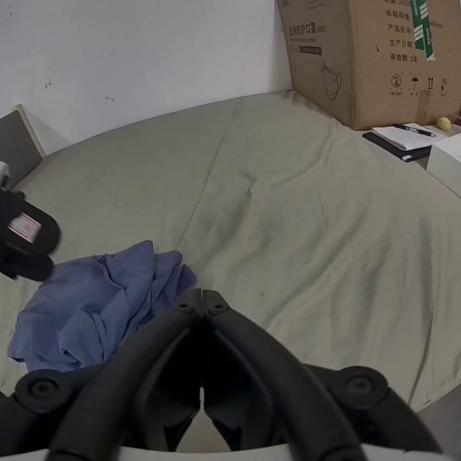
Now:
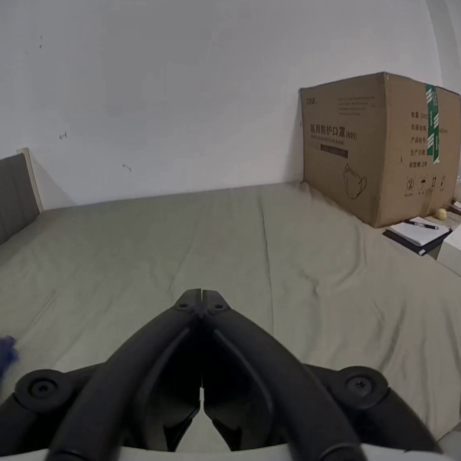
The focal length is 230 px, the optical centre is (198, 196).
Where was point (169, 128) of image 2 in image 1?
[142, 54]
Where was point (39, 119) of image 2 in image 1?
[25, 76]
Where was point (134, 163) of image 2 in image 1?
[116, 93]
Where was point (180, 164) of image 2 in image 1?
[159, 86]
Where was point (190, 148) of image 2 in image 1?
[166, 69]
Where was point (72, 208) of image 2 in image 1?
[68, 148]
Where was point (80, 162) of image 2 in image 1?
[68, 104]
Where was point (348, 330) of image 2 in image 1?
[273, 233]
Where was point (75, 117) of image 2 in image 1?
[55, 65]
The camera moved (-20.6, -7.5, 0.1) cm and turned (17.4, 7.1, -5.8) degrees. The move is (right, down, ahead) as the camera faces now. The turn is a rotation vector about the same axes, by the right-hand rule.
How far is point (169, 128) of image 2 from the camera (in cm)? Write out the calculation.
Same point in image 1: (142, 54)
Lens distortion: too large to triangulate
Depth ~ 109.9 cm
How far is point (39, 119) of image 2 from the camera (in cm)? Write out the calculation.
Same point in image 1: (25, 76)
Lens distortion: too large to triangulate
Depth ~ 104.0 cm
